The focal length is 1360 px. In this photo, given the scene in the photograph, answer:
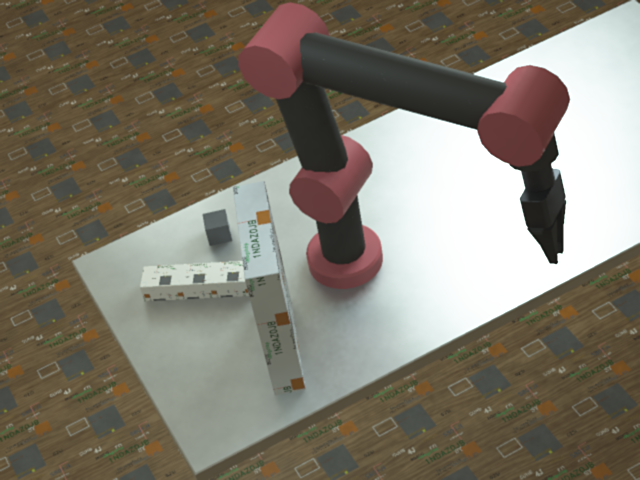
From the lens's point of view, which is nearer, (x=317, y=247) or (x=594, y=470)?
(x=317, y=247)

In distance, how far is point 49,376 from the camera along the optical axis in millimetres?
3321

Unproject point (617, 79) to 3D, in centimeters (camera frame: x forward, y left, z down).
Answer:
(253.9, -55.5, -30.0)

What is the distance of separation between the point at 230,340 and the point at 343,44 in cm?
55.1

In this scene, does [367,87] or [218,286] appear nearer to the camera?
[367,87]

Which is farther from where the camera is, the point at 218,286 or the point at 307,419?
the point at 218,286

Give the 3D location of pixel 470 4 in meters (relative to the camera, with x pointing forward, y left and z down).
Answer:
(4.108, -0.454, -0.711)

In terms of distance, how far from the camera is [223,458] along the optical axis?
2.07m

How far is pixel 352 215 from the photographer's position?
7.199 ft

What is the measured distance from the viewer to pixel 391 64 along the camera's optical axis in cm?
192.8

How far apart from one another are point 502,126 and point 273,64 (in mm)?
344

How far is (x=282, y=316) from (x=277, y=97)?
32.3 cm

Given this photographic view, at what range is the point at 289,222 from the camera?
2396 mm

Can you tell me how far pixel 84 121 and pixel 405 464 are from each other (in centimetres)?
154.7

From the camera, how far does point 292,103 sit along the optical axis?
202.7cm

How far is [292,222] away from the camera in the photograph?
2395 millimetres

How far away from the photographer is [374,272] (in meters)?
2.27
